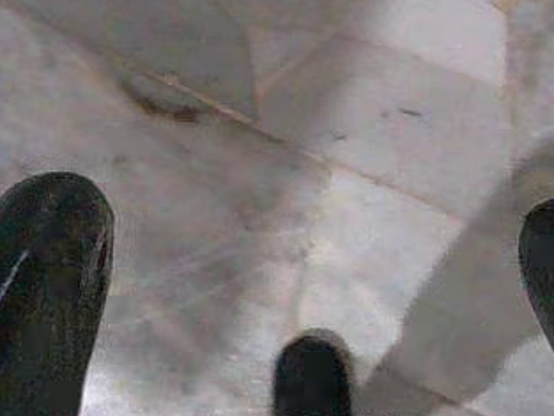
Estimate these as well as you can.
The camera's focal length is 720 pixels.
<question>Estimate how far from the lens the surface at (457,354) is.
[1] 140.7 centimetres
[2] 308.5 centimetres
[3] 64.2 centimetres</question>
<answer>[3]</answer>
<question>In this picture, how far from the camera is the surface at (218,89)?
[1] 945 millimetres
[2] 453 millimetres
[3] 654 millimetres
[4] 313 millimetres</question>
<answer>[3]</answer>
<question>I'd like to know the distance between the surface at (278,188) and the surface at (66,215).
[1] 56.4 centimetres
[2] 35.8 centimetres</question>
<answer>[1]</answer>
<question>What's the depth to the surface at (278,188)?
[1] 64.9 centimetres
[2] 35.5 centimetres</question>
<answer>[1]</answer>
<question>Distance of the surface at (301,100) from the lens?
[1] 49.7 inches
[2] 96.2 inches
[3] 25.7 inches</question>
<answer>[3]</answer>
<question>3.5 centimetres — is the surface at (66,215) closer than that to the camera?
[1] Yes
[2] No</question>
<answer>[2]</answer>
